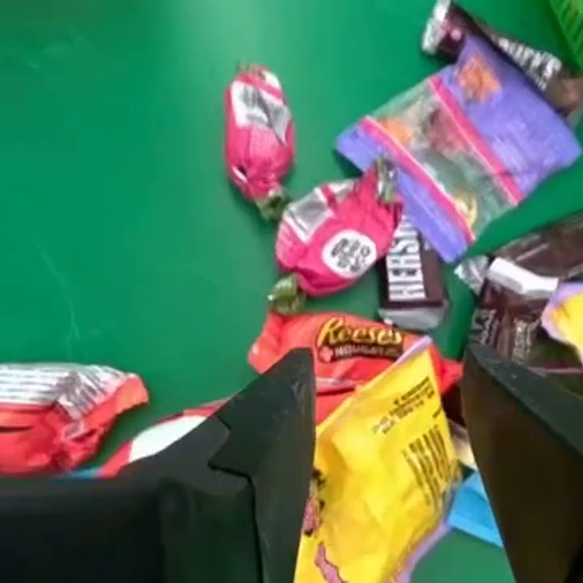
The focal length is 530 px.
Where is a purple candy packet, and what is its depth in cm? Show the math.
Position in the image: (475, 138)
Opposite edges: (412, 89), (510, 207)
Apparent span = √((510 − 412)² + (207 − 89)²) = 153 px
Real span ≈ 6.6 cm
Distance = focal length × real span ÷ apparent span = 530 × 6.6 ÷ 153 = 22.9 cm
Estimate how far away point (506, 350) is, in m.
0.184
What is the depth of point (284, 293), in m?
0.189
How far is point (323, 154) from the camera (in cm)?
22.6
